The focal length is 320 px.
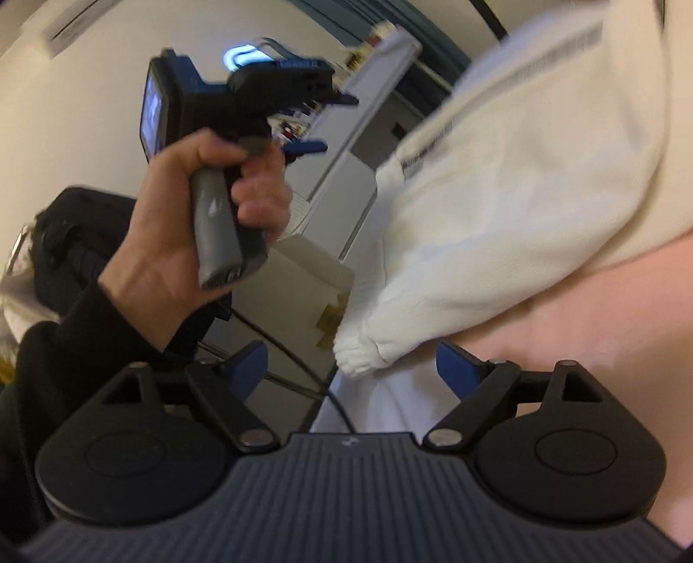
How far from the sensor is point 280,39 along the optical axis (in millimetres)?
1534

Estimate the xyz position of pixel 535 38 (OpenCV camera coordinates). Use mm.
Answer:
(275, -352, 331)

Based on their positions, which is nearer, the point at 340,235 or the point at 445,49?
the point at 340,235

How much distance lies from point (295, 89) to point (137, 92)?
1560 millimetres

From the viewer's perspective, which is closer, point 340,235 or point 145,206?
point 145,206

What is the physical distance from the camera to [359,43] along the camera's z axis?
1.64 metres

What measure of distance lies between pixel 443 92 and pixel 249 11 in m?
1.30

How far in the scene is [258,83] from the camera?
0.22 metres

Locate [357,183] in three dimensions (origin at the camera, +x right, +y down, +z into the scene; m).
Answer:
(0.019, -0.339, 1.214)

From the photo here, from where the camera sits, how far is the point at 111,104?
109.8 centimetres

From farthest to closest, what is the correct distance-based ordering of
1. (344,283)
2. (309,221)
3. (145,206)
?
1. (344,283)
2. (309,221)
3. (145,206)

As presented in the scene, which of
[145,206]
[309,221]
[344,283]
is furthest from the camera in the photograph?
[344,283]

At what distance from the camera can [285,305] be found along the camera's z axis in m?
1.54

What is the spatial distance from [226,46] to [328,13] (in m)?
0.66

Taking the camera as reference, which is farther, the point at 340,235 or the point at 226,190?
the point at 340,235

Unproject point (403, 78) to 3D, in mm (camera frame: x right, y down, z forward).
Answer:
(308, -1183, 1704)

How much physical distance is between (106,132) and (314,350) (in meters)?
1.55

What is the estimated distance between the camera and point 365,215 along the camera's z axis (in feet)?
4.05

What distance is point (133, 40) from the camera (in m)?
1.09

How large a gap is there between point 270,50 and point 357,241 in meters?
1.29

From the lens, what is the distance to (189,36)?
1.25m

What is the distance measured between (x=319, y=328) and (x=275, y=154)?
143.6cm

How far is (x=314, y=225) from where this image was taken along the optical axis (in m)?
1.13
